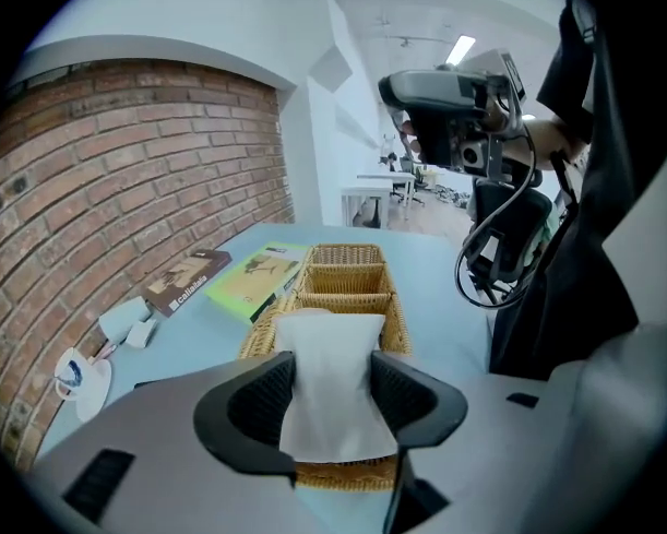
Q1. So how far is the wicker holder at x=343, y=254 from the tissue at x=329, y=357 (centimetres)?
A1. 21.9 centimetres

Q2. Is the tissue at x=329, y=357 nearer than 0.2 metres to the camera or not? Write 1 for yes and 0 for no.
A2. 1

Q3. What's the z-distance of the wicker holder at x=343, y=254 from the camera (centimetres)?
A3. 29.5 centimetres

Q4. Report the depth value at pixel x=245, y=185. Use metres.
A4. 0.632 metres

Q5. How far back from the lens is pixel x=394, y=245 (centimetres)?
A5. 48.0 centimetres

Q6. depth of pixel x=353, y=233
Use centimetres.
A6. 56.4 centimetres

